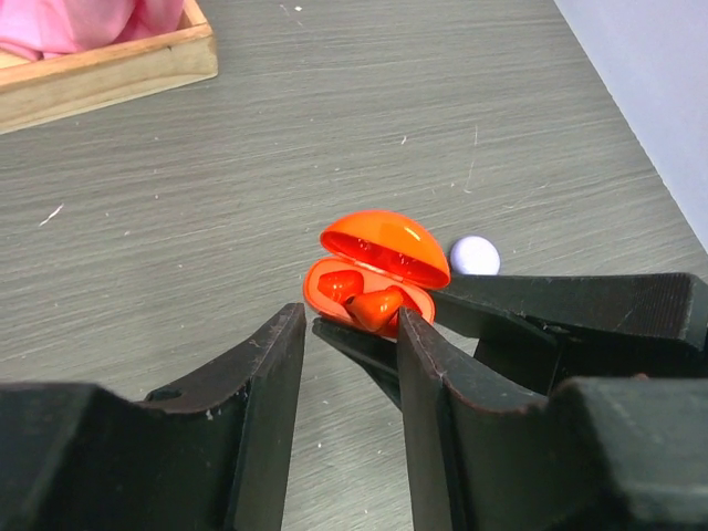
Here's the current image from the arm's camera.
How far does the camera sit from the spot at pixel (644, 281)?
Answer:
Roughly 0.131 m.
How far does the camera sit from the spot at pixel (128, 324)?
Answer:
Roughly 0.342 m.
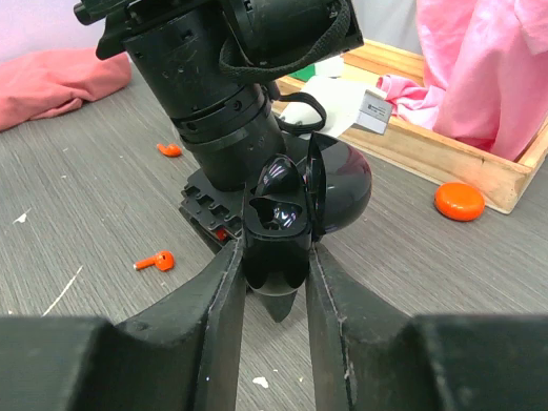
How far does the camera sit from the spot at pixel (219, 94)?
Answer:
Roughly 0.218 m.
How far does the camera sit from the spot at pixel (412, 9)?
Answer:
Roughly 0.673 m.
